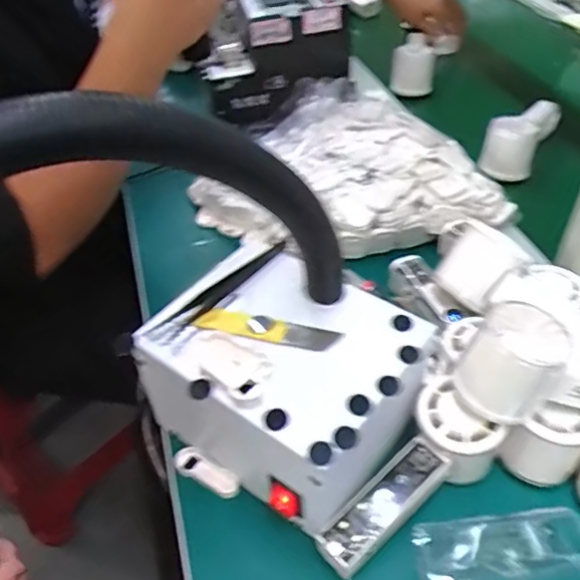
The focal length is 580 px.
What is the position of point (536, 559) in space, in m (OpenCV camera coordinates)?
(0.153, 0.168, 0.358)

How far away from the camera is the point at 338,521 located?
0.359 meters

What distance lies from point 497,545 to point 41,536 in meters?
1.082

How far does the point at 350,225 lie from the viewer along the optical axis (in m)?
0.547

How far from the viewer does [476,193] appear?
599 mm

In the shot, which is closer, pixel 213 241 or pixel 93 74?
pixel 93 74

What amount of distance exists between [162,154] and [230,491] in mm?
240

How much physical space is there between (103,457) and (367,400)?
38.70 inches

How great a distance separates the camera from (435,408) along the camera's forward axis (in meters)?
0.386

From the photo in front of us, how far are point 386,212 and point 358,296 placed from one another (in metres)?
0.174

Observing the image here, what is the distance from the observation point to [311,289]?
39.1 cm

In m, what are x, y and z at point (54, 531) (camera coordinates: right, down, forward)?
(-0.478, 0.490, 1.173)

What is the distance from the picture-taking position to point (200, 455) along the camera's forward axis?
0.430m

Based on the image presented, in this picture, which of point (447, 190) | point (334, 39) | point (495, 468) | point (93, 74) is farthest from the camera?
point (334, 39)

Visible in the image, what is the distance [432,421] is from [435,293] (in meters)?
0.131

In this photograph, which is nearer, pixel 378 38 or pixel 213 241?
pixel 213 241

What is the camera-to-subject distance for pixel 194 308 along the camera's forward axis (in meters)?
0.390

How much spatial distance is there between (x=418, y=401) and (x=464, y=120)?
789mm

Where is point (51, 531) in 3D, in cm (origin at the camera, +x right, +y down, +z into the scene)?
(-48.3, 49.0, 117.2)

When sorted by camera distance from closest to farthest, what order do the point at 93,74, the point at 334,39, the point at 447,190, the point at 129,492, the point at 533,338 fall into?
the point at 533,338 → the point at 93,74 → the point at 447,190 → the point at 334,39 → the point at 129,492

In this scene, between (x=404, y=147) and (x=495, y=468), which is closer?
(x=495, y=468)

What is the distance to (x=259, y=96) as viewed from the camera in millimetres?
760

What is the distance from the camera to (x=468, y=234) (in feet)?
1.558
